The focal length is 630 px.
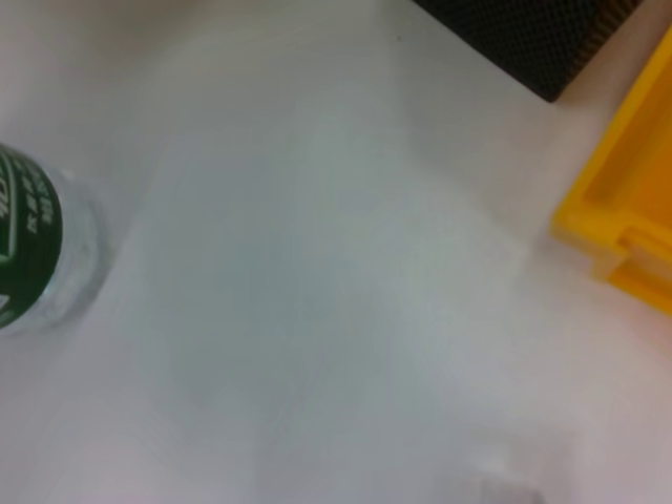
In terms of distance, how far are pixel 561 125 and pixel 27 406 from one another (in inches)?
7.55

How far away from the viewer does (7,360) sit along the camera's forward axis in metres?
0.210

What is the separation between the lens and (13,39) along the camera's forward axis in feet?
0.761

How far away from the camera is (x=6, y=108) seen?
0.227m

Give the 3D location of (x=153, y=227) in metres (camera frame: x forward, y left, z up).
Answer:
(0.212, 0.063, 0.009)

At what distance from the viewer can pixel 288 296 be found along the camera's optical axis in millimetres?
202

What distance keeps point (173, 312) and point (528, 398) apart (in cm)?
11.3

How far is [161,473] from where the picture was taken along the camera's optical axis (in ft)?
0.648

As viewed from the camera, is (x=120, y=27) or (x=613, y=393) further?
(x=120, y=27)

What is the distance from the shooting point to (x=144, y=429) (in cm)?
20.0

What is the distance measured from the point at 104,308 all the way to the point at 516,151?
0.141 meters

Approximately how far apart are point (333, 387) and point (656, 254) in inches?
3.95

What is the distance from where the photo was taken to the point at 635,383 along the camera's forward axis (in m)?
0.184

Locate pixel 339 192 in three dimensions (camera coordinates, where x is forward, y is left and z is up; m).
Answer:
(0.205, 0.001, 0.020)

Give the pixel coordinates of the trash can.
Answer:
(629, 200)

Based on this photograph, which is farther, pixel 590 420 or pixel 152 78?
pixel 152 78

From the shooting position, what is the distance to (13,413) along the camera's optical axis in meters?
0.207
